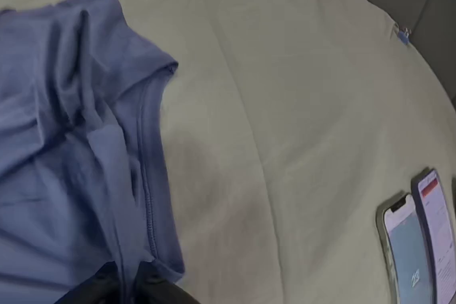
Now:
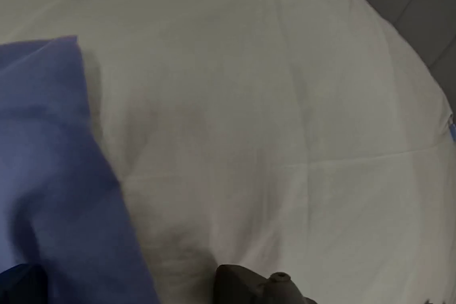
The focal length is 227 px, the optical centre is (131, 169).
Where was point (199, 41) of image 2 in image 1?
[130, 21]
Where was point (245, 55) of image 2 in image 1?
[161, 21]
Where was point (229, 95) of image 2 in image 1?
[149, 41]
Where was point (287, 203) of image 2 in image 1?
[197, 81]
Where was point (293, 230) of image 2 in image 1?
[206, 94]
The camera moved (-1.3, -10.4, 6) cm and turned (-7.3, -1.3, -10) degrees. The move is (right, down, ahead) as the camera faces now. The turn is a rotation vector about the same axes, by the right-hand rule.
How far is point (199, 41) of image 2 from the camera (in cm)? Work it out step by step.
Match in image 1: (130, 21)
Lens distortion: too large to triangulate
Depth: about 14.5 cm
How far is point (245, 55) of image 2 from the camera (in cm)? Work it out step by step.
Match in image 1: (161, 21)
Lens distortion: too large to triangulate
Depth: about 14.2 cm
